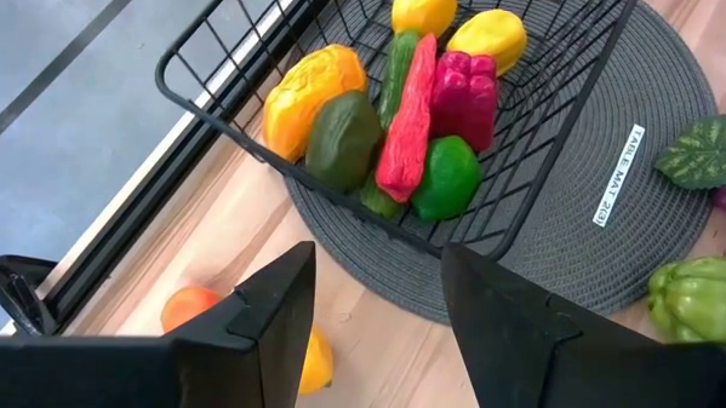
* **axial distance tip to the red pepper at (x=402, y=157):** 16.0 cm
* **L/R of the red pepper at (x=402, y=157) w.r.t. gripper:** right
